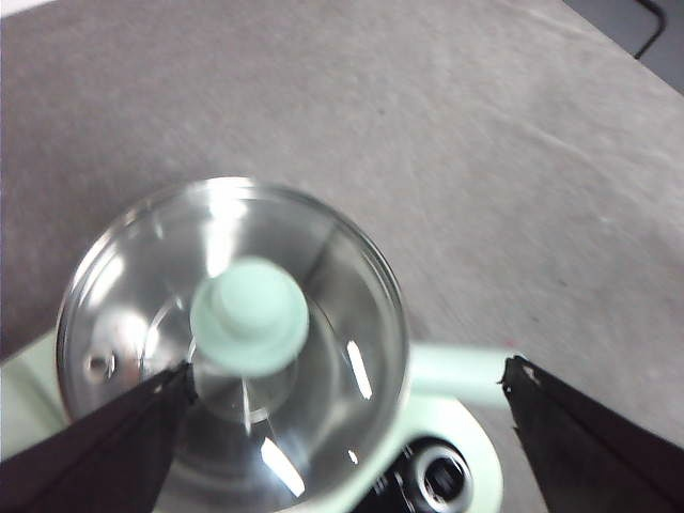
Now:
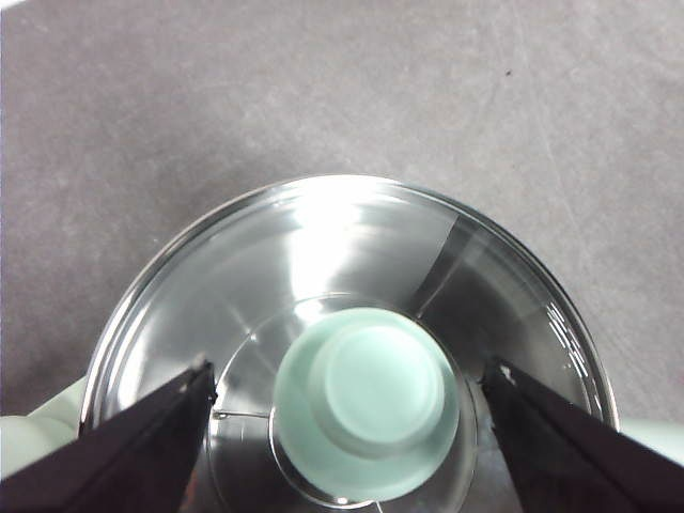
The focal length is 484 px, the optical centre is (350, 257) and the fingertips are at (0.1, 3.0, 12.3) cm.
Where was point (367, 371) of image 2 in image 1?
[246, 287]
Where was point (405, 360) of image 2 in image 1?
[269, 282]
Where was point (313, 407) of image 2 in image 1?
[216, 312]
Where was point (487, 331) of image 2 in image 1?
[343, 293]
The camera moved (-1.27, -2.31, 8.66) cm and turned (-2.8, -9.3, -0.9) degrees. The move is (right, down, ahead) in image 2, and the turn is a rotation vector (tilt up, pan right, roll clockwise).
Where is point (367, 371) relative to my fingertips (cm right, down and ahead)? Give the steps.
Match in image 1: (246, 287)
Lens distortion: small
Without the rotation = (246, 287) rotated by (2.8, 9.3, 0.9) degrees = (326, 262)
Parallax in y = 262 - 371 = -109 px
Pixels from centre = 262 - 257 = 5 px
Depth = (focal length * move down - pixels from centre * move ahead) / parallax = (484 * (-2.31) - 5 * 8.66) / (-109) = (-1118.04 - 43.3) / (-109) = -1161.34 / (-109) = 10.7 cm
Right of the camera = (x - centre x) * depth / focal length = (367 - 350) * 10.7 / 484 = 0.4 cm
Down from the camera = (y - centre y) * depth / focal length = (371 - 257) * 10.7 / 484 = 2.5 cm
From the fingertips = (right, down, depth) - fingertips = (0.4, 2.5, 10.7) - (0.1, 3.0, 12.3) = (0.3, -0.5, -1.6) cm
Would the fingertips close on that exact spot? maybe
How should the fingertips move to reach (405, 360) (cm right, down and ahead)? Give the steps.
Match in image 1: (269, 282)
Lens distortion: small
Without the rotation = (269, 282) rotated by (2.8, 9.3, 0.9) degrees = (348, 257)
Parallax in y = 257 - 360 = -103 px
Pixels from centre = 257 - 257 = 0 px
Depth = (focal length * move down - pixels from centre * move ahead) / parallax = (484 * (-2.31) - 0 * 8.66) / (-103) = (-1118.04 - 0) / (-103) = -1118.04 / (-103) = 10.9 cm
Right of the camera = (x - centre x) * depth / focal length = (405 - 350) * 10.9 / 484 = 1.2 cm
Down from the camera = (y - centre y) * depth / focal length = (360 - 257) * 10.9 / 484 = 2.3 cm
From the fingertips = (right, down, depth) - fingertips = (1.2, 2.3, 10.9) - (0.1, 3.0, 12.3) = (1.1, -0.7, -1.4) cm
Would the fingertips close on that exact spot? maybe
